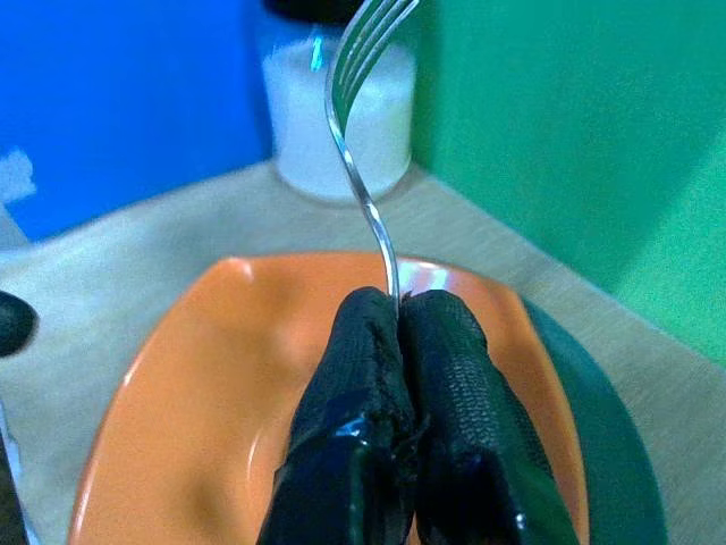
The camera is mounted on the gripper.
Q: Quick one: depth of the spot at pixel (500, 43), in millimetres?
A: 266
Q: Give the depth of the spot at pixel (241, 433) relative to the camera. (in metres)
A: 0.214
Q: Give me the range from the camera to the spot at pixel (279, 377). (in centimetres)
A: 22.4
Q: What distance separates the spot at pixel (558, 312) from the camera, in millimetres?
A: 282
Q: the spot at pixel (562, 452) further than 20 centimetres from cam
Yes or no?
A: no
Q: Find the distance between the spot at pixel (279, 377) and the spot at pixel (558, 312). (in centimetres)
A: 17.4
